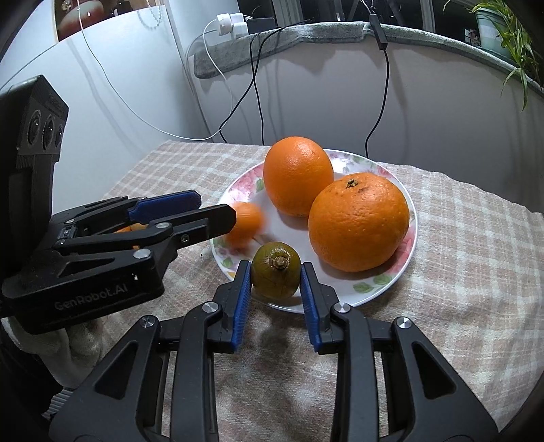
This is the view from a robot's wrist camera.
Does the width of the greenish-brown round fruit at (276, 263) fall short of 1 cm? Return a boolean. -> false
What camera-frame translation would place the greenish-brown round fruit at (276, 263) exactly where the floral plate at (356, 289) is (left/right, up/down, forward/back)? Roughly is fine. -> right by 5 cm / down by 2 cm / forward by 2 cm
